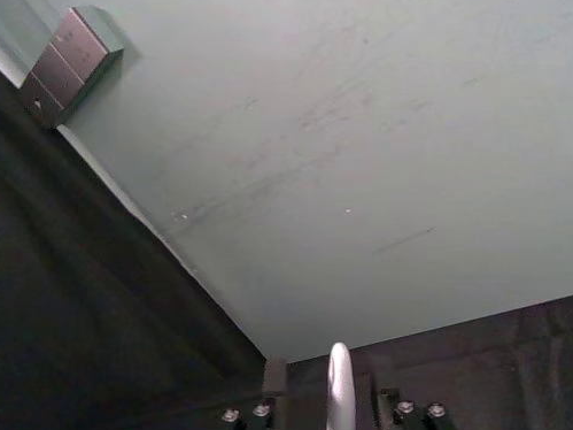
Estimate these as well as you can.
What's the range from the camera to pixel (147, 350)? ~95.0 cm
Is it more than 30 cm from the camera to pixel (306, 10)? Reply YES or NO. YES
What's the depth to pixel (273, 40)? ~65.2 cm
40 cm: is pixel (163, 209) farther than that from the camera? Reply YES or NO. YES
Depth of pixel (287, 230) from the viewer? ~83.1 cm
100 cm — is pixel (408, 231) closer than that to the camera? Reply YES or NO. YES
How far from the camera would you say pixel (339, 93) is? ~65.6 cm
